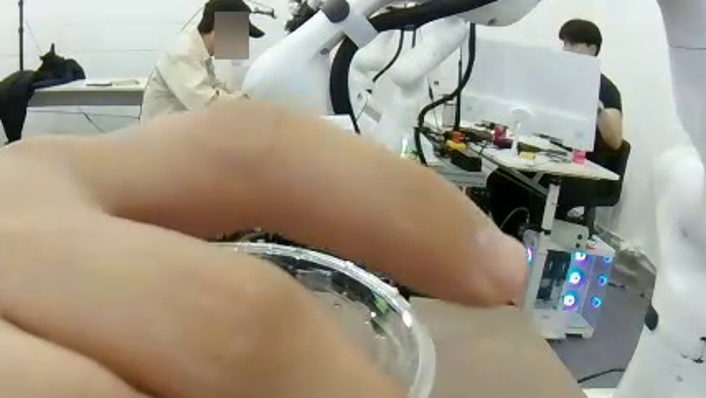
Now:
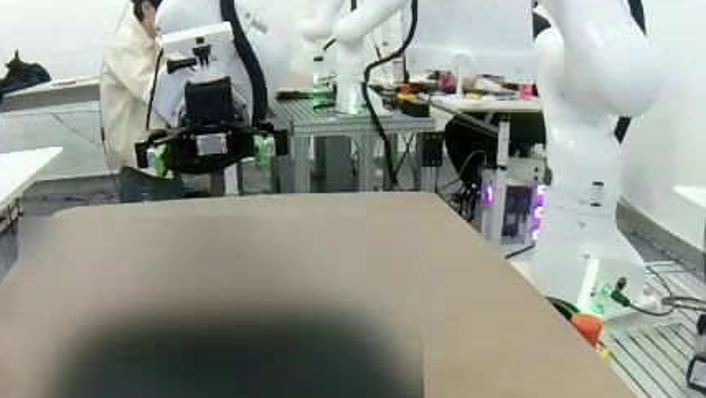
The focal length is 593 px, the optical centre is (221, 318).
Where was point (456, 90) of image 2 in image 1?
[510, 146]
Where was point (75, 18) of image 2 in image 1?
[116, 17]
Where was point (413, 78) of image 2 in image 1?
[463, 123]
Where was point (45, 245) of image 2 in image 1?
hidden
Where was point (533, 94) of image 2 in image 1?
[587, 160]
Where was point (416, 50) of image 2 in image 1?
[473, 98]
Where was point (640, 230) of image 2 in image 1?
hidden
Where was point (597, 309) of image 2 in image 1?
out of view
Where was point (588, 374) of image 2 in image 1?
out of view
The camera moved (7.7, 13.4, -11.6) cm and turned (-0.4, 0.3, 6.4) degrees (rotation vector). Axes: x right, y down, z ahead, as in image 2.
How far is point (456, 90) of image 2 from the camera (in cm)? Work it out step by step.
Same point in image 1: (510, 146)
Lens distortion: too large to triangulate
Depth by eye: about 239.3 cm
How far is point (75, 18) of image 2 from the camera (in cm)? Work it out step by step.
Same point in image 1: (116, 17)
Lens distortion: too large to triangulate
Depth by eye: about 381.9 cm
